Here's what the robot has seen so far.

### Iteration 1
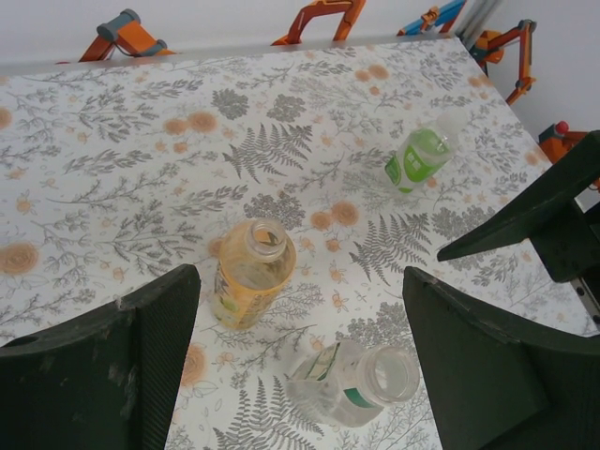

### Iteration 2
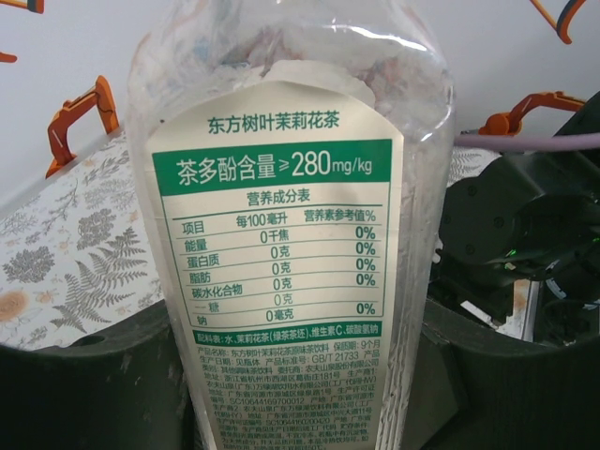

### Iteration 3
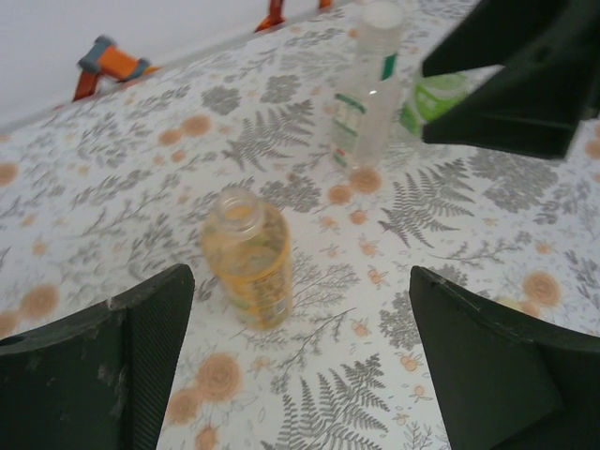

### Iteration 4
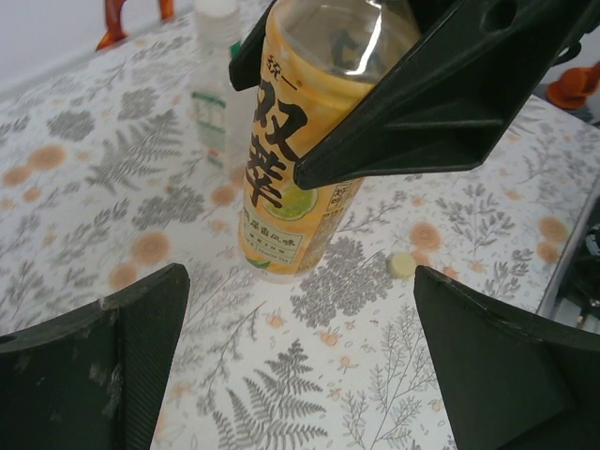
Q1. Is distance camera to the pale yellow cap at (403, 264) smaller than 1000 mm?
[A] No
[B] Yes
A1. [B] Yes

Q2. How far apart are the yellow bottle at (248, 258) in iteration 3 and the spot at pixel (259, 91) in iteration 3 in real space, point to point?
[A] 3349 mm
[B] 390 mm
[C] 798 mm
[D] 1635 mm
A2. [B] 390 mm

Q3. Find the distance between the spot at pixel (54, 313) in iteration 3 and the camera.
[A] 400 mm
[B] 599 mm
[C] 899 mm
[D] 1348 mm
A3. [A] 400 mm

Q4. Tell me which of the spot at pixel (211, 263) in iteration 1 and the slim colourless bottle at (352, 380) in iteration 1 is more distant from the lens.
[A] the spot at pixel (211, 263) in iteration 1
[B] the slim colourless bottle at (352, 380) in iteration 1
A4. [A] the spot at pixel (211, 263) in iteration 1

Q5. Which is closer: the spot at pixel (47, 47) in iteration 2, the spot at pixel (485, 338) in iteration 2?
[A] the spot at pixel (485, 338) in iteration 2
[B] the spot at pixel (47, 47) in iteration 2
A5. [A] the spot at pixel (485, 338) in iteration 2

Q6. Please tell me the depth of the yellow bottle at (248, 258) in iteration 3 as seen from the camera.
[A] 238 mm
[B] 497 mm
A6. [A] 238 mm

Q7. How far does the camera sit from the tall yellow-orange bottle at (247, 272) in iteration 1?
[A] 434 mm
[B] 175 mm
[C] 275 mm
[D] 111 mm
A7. [C] 275 mm

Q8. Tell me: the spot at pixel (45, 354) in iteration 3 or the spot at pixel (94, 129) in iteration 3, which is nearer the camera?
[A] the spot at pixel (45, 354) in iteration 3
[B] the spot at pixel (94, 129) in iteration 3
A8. [A] the spot at pixel (45, 354) in iteration 3

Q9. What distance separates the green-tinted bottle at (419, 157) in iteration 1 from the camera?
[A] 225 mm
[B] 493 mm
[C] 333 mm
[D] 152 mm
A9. [B] 493 mm

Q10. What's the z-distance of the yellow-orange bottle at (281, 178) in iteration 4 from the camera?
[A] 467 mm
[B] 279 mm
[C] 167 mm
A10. [C] 167 mm

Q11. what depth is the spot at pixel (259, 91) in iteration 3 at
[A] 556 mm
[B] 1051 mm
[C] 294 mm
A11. [A] 556 mm

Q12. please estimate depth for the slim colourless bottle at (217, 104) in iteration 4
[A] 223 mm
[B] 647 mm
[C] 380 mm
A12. [C] 380 mm

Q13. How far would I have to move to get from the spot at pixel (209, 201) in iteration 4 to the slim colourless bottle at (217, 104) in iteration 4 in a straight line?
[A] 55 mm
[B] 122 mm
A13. [B] 122 mm

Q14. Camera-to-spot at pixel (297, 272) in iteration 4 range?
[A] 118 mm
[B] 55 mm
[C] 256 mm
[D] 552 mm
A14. [C] 256 mm

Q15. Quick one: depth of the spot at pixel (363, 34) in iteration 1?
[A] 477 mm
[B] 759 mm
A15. [B] 759 mm

